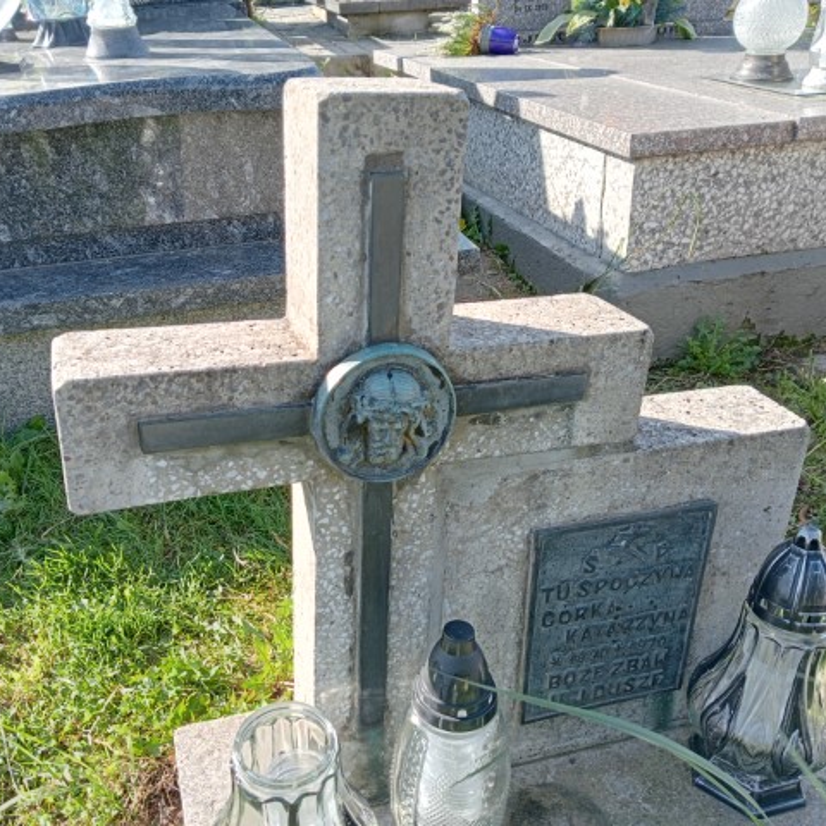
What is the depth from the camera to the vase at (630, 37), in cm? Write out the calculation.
Opposite edges: (596, 37), (657, 35)
Real size across the view ~ 21.3 cm
Size in pixels = sqrt((657 - 596)**2 + (37 - 35)**2) = 61 px
Focal length ~ 890 px
Distance = focal length * real size / size in pixels = 890 * 21.3 / 61 = 310.8 cm
